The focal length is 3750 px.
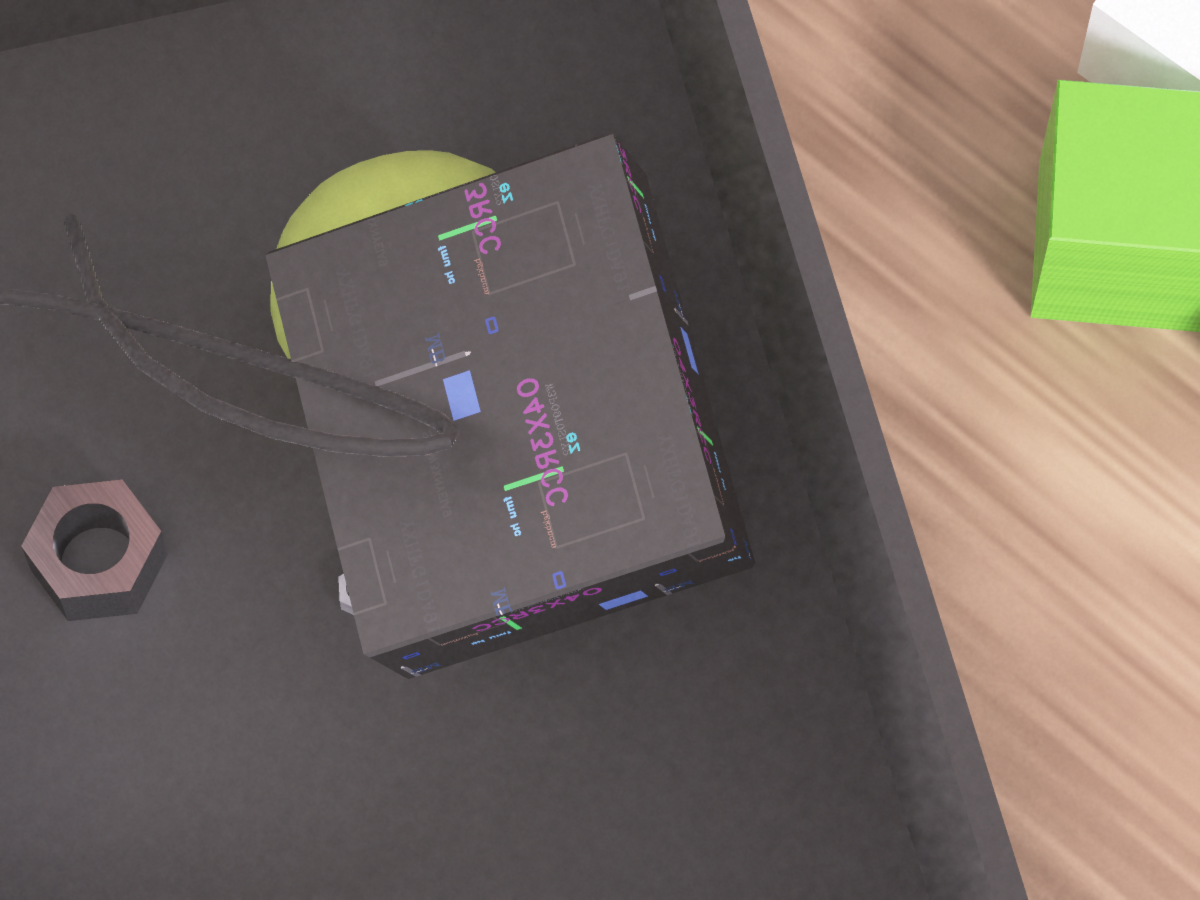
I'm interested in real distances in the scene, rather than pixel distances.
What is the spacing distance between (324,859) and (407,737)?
0.032 metres

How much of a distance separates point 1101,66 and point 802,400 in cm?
11.9

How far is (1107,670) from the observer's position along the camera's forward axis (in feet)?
2.622

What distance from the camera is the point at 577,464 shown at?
0.720 meters

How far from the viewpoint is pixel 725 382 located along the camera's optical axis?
0.823 m

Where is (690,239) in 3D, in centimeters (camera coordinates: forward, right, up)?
(83.7, 2.0, 4.7)

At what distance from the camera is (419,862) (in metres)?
0.779

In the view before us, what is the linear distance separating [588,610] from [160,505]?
12.4cm

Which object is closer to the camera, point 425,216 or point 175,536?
point 425,216

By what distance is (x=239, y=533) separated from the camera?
31.85 inches

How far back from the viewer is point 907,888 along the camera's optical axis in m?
0.777

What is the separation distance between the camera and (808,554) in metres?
0.807

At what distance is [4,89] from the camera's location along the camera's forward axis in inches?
33.57

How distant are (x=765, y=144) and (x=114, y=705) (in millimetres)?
181

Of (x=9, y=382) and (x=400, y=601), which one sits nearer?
(x=400, y=601)

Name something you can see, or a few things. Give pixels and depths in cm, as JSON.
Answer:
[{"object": "box", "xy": [534, 400], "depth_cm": 72.5}]

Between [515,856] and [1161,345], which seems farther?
[1161,345]

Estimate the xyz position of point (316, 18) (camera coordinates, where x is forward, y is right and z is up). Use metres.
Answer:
(0.860, -0.065, 0.099)
